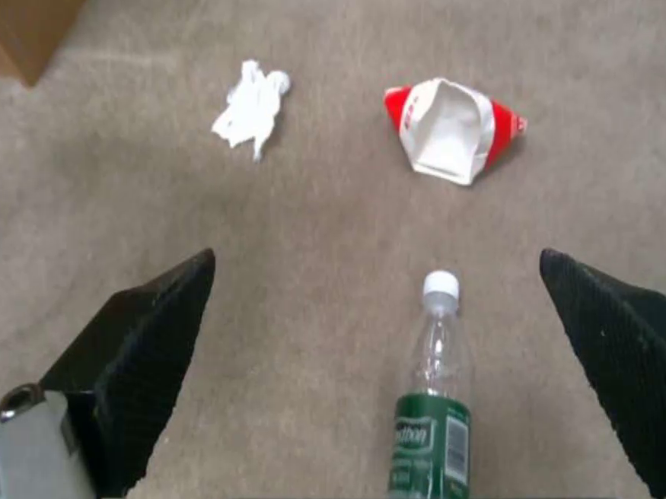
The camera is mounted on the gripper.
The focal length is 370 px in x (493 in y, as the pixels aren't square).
Can the camera see the small bottle right now? Write 1 for yes and 0 for no.
Answer: 1
For this photo, is the surface at (329, 92) or the surface at (575, 456) closer to the camera?
Answer: The surface at (575, 456).
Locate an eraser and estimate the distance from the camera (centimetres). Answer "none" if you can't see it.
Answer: none
What's the distance to the surface at (520, 160) from the camera position?
Answer: About 35.3 cm.
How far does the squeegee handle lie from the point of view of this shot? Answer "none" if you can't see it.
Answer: none
